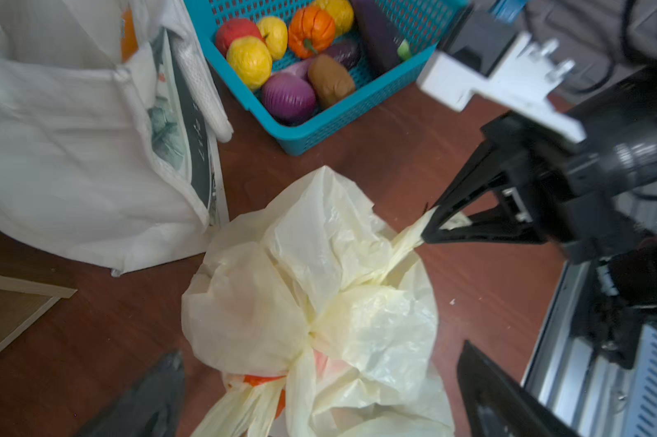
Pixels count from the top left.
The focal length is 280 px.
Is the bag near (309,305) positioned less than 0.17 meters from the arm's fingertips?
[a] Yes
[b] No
[a] Yes
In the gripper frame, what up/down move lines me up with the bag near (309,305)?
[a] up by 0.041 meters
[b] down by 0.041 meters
[b] down by 0.041 meters
